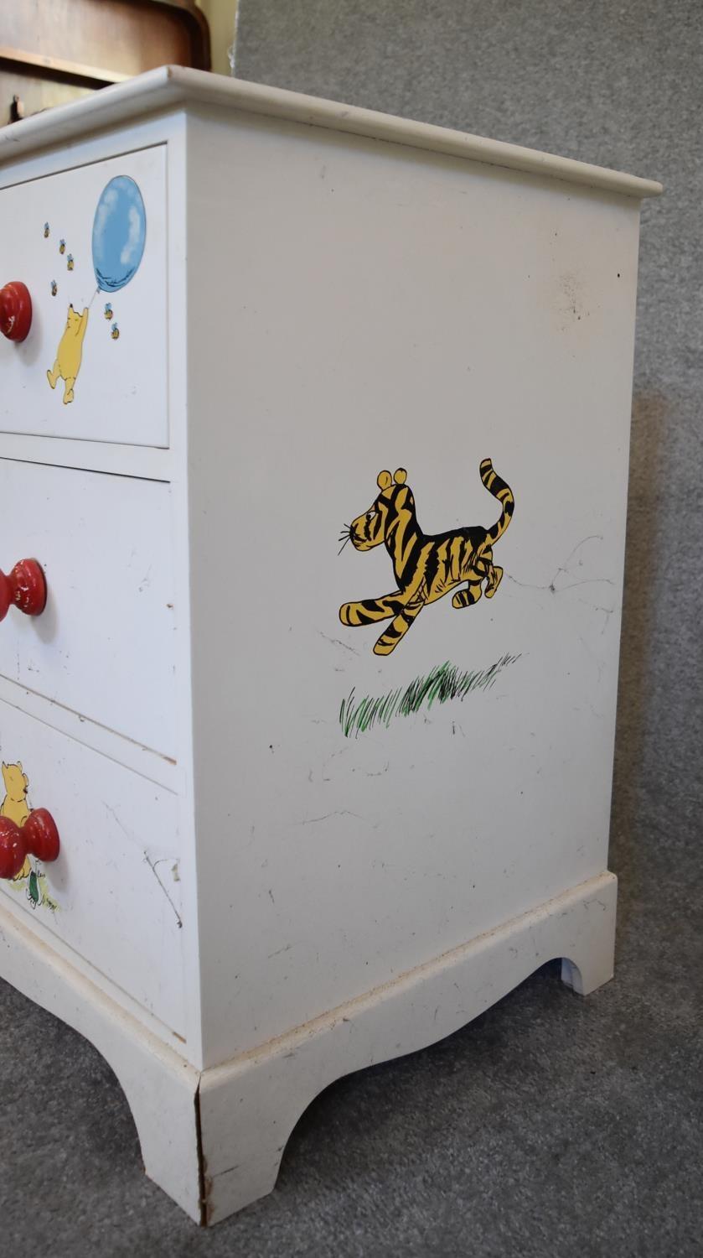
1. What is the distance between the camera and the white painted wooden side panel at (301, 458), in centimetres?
102.7 centimetres or so.
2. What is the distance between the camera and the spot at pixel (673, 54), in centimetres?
143.6 centimetres or so.
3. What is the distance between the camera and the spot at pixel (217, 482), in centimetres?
98.6 centimetres or so.
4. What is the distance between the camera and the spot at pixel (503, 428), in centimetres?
115.3 centimetres or so.
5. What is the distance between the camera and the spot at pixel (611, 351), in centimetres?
122.3 centimetres or so.
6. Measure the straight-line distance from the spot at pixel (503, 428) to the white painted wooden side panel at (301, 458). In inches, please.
It comes to 7.6 inches.
